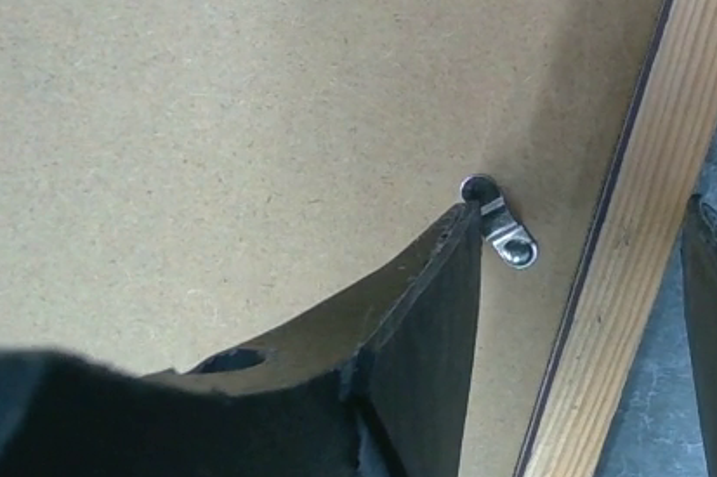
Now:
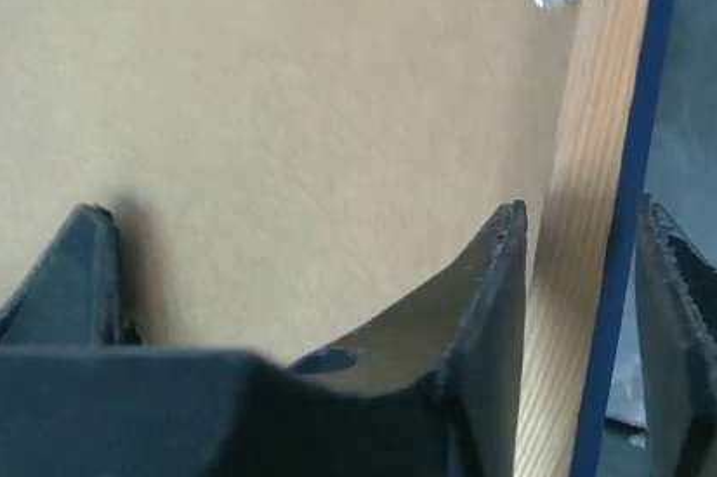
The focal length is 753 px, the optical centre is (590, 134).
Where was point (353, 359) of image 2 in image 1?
on the gripper
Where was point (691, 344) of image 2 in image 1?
on the gripper
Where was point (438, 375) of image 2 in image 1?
on the gripper
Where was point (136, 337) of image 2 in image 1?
out of view
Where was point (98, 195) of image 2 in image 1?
out of view
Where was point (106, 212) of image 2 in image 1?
out of view
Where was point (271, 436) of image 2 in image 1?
on the gripper
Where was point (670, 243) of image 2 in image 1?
on the gripper
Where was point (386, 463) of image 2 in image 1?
on the gripper
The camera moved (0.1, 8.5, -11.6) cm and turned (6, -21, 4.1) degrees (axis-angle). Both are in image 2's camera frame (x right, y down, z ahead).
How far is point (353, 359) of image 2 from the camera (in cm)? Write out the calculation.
In image 1: it moves with the camera, so can't triangulate
Depth by eye ≈ 7.4 cm
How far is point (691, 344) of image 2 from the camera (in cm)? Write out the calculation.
In image 1: it moves with the camera, so can't triangulate
Depth by eye ≈ 8.7 cm
